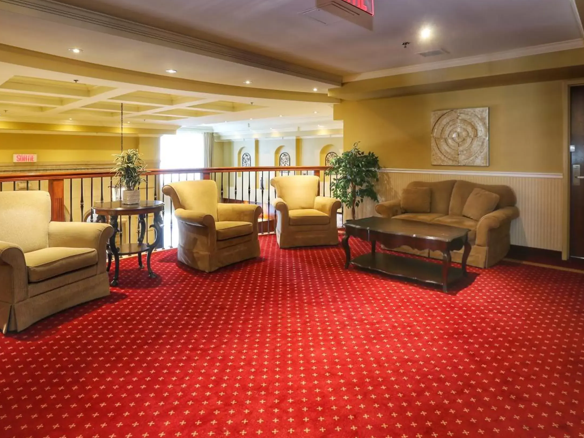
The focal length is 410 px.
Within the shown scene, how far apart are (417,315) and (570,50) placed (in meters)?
3.57

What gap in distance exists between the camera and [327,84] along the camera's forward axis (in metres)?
6.49

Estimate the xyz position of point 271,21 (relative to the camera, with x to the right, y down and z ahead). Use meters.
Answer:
(-0.20, -1.97, 4.09)

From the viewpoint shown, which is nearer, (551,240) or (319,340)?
(319,340)

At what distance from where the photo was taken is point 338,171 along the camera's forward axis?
7.08m

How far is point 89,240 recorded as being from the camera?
12.4 feet

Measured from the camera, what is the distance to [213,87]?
22.2 feet

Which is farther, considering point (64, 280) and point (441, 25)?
point (441, 25)

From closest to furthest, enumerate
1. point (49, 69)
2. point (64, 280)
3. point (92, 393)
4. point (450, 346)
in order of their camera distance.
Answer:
1. point (92, 393)
2. point (450, 346)
3. point (64, 280)
4. point (49, 69)

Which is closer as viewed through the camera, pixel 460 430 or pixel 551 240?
pixel 460 430

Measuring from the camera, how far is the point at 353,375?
255cm

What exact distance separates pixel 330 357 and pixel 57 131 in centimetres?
1201

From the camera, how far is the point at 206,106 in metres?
9.93

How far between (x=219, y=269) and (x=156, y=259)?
3.38 feet

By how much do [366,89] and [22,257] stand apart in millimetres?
5135

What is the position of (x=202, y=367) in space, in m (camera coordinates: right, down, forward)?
(-0.56, 0.94, 2.68)

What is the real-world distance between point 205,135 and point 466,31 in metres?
13.1

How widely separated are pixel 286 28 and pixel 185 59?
1399 millimetres

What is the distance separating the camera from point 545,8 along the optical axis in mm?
3580

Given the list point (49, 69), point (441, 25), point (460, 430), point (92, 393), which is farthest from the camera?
point (49, 69)

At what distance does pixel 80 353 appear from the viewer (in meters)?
2.89

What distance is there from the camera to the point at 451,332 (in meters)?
3.14

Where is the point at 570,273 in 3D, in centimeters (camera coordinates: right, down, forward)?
(323, 63, 466)
